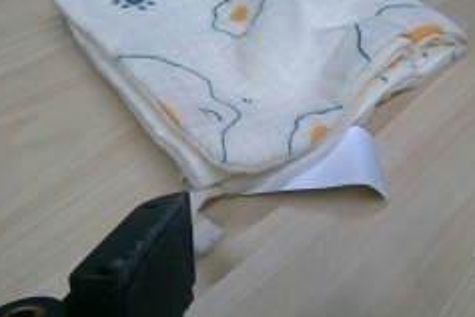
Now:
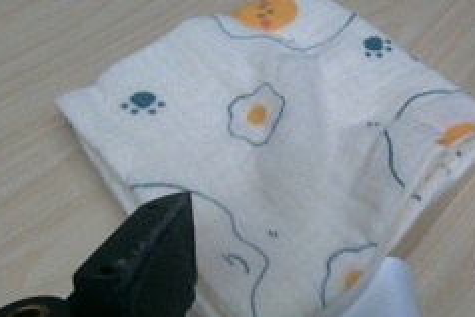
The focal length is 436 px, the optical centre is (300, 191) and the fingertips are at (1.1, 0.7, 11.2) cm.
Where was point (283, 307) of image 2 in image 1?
[252, 145]
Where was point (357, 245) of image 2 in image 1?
[324, 109]
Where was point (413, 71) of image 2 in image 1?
out of view
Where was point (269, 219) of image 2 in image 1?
[245, 90]
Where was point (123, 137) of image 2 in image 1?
[112, 23]
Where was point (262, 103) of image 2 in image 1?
[245, 4]
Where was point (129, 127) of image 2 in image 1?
[119, 17]
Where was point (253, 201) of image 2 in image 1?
[231, 77]
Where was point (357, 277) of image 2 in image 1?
[323, 134]
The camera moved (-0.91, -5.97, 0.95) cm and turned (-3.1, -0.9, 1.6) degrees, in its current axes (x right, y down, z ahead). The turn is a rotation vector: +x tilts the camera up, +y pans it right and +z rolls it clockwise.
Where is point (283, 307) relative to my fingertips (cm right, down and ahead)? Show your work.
Same point in image 1: (252, 145)
Lens distortion: small
With the camera's turn undone = (252, 145) rotated by (3.1, 0.9, -1.6) degrees = (257, 122)
Disparity in y = 122 − 307 = -185 px
Pixels from centre = 122 − 191 = -69 px
Depth = (focal length × move down − pixels from centre × move ahead) / disparity = (436 × (-5.97) − (-69) × 0.95) / (-185) = (-2602.92 − (-65.55)) / (-185) = -2537.37 / (-185) = 13.7 cm
Right of the camera = (x − centre x) × depth / focal length = (283 − 300) × 13.7 / 436 = -0.5 cm
Down from the camera = (y − centre y) × depth / focal length = (307 − 191) × 13.7 / 436 = 3.6 cm
From the fingertips = (right, down, depth) − fingertips = (-0.5, 3.6, 13.7) − (1.1, 0.7, 11.2) = (-1.6, 2.9, 2.5) cm
Would closing now pinch that exact spot? no
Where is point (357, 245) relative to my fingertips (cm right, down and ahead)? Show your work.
Same point in image 1: (324, 109)
Lens distortion: small
With the camera's turn undone = (324, 109) rotated by (3.1, 0.9, -1.6) degrees = (329, 83)
Disparity in y = 83 − 245 = -162 px
Pixels from centre = 83 − 191 = -108 px
Depth = (focal length × move down − pixels from centre × move ahead) / disparity = (436 × (-5.97) − (-108) × 0.95) / (-162) = (-2602.92 − (-102.6)) / (-162) = -2500.32 / (-162) = 15.4 cm
Right of the camera = (x − centre x) × depth / focal length = (357 − 300) × 15.4 / 436 = 2.0 cm
Down from the camera = (y − centre y) × depth / focal length = (245 − 191) × 15.4 / 436 = 1.9 cm
From the fingertips = (right, down, depth) − fingertips = (2.0, 1.9, 15.4) − (1.1, 0.7, 11.2) = (0.9, 1.2, 4.2) cm
Would closing now pinch that exact spot? no
